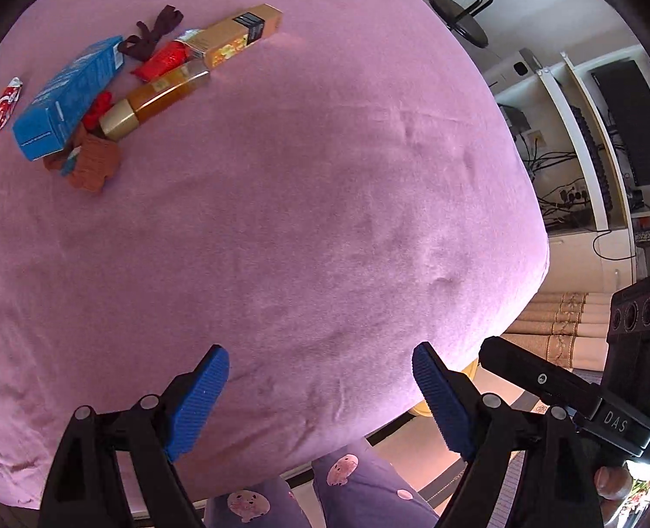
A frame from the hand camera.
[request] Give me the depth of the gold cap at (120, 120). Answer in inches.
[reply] Around 6.3 in
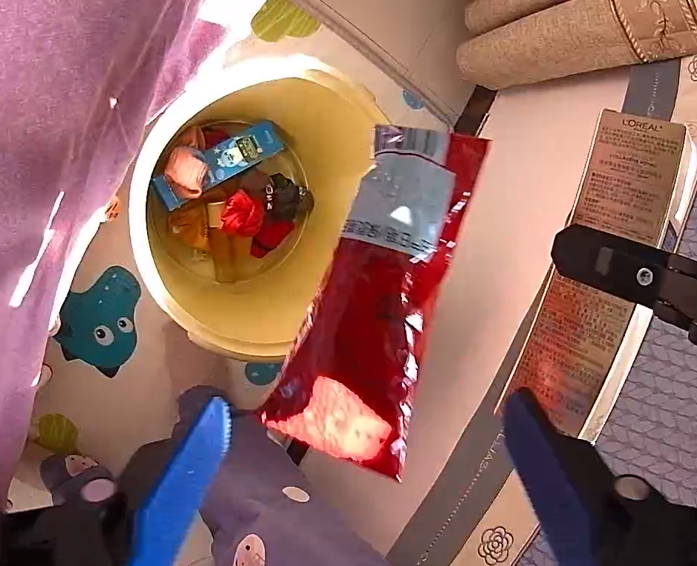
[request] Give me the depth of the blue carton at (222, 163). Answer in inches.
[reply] Around 21.5 in
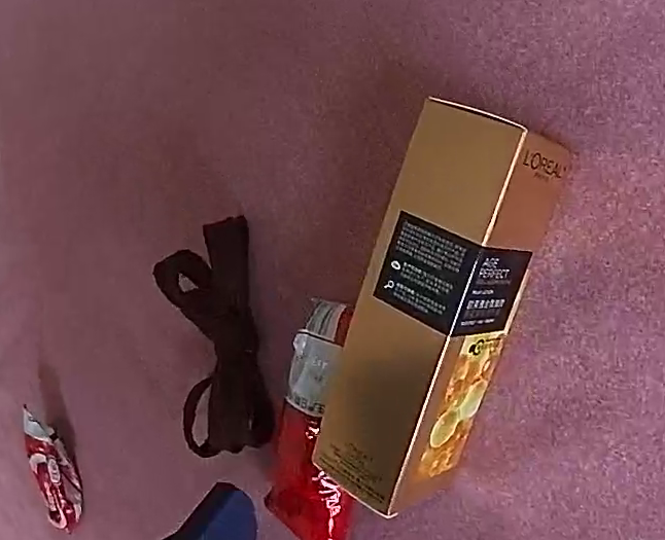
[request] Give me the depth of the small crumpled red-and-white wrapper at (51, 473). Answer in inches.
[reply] Around 16.4 in
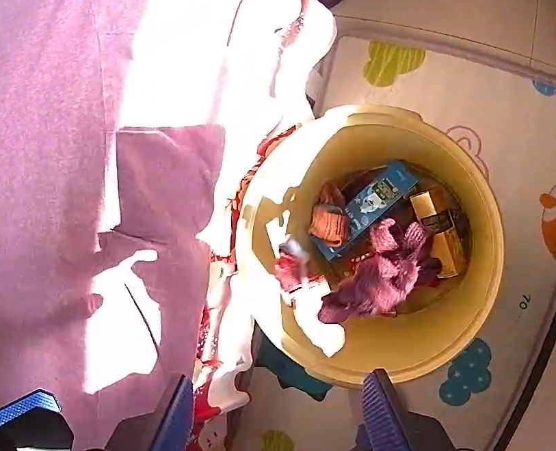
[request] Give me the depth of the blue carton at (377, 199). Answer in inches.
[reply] Around 23.3 in
